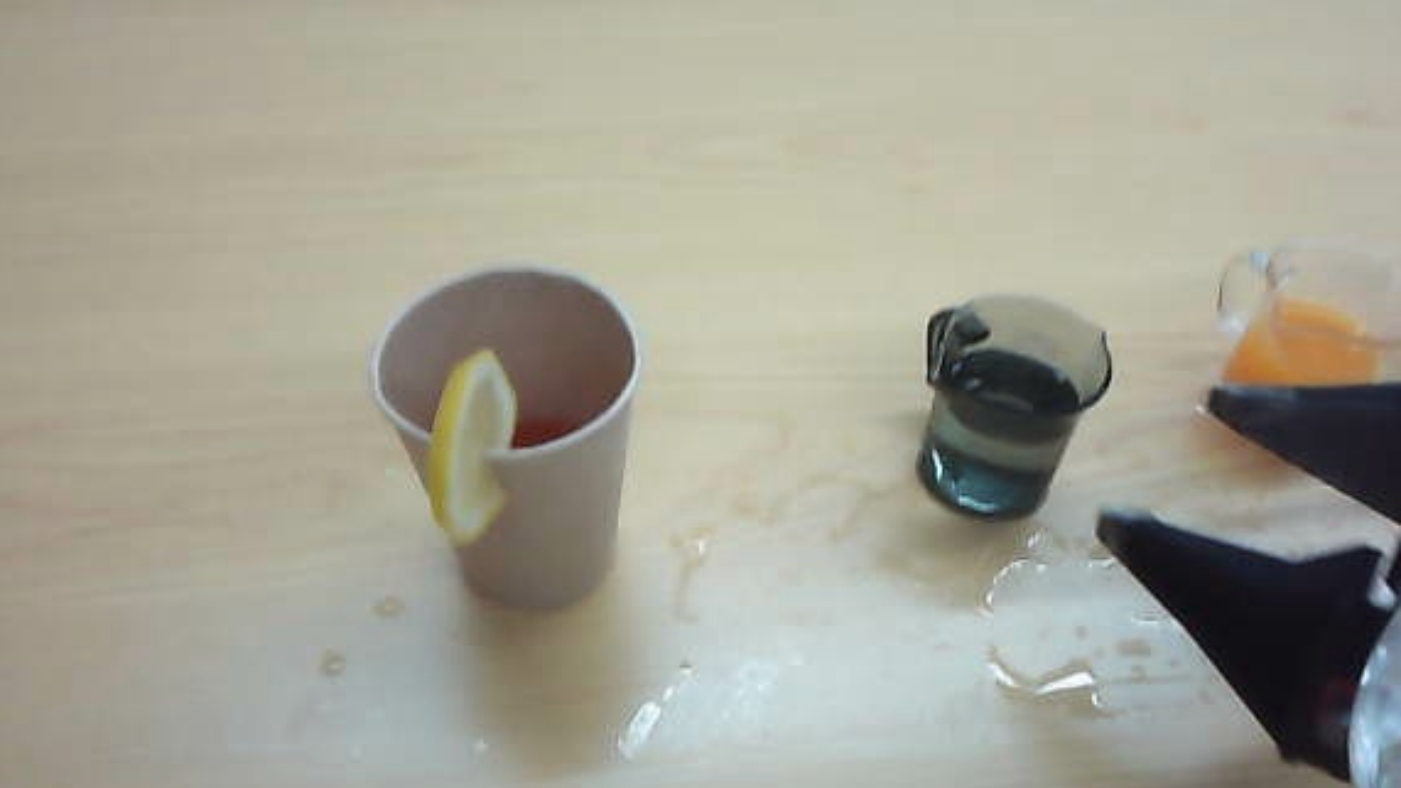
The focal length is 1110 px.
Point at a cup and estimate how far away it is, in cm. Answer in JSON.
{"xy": [1014, 403], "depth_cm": 37.1}
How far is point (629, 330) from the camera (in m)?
0.32
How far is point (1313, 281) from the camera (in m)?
0.45
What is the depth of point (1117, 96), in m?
0.59
